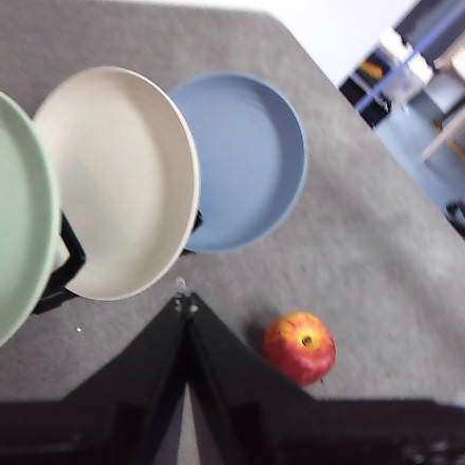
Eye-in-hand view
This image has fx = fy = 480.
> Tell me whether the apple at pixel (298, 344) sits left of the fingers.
Nope.
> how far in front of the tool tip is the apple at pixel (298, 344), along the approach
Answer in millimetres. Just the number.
298
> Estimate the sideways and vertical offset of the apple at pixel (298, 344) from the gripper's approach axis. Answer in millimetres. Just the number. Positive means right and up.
(112, -220)
